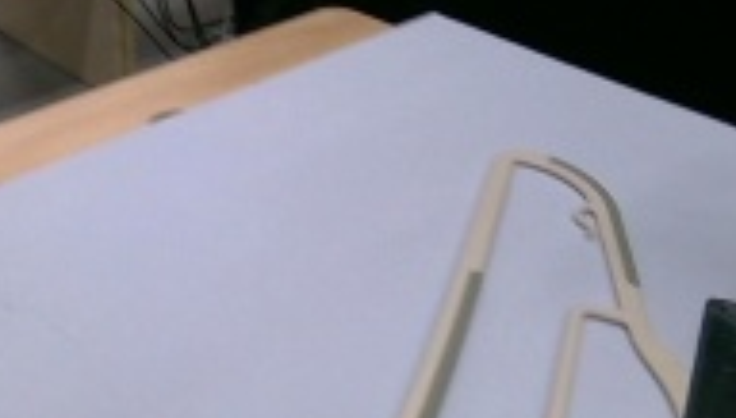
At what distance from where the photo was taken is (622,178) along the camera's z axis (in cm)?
51.7

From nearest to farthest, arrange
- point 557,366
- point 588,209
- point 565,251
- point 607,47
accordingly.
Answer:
point 557,366
point 565,251
point 588,209
point 607,47

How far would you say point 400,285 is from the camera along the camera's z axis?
0.410 meters

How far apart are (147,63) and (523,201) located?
1.476 meters

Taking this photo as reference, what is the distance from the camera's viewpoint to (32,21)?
188.3 cm

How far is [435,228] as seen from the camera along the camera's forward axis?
452 millimetres

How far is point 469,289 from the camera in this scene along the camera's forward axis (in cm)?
40.9

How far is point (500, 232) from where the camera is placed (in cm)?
45.7

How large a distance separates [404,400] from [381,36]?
0.376 m

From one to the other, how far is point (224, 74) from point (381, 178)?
0.195 meters

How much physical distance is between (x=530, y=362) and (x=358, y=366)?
3.00 inches

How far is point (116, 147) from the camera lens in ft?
1.599

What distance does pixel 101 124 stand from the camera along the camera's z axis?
54.7 centimetres

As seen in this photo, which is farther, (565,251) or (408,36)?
(408,36)

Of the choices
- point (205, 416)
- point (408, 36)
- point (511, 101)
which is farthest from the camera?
point (408, 36)

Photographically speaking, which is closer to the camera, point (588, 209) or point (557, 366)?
point (557, 366)

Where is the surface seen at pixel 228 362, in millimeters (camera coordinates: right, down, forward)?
(-60, 66, 351)

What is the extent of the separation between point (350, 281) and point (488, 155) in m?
0.154

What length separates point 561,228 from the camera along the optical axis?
465 mm

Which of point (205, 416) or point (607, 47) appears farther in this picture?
point (607, 47)

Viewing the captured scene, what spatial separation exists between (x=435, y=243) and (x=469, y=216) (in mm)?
34

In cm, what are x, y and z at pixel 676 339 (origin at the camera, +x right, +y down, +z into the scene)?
(13.8, 6.0, 40.0)

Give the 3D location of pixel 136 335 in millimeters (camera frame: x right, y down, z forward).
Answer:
(-103, 56, 358)
